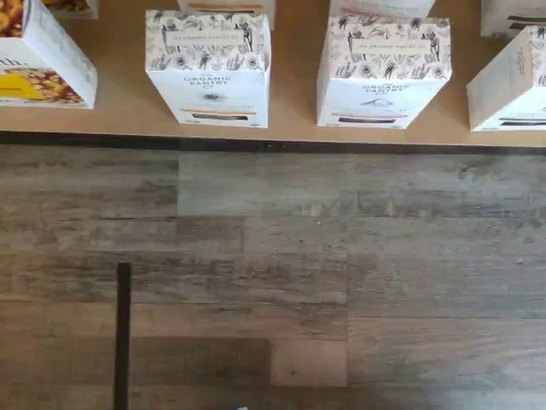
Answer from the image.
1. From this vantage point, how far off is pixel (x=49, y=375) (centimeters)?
about 71.8 cm
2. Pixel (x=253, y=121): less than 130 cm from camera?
yep
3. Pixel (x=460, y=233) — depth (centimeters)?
about 74.4 cm
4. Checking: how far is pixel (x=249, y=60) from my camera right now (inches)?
about 20.1 in
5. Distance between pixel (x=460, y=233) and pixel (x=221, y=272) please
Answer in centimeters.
about 34.8 cm
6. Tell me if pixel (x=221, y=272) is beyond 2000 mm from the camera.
nope
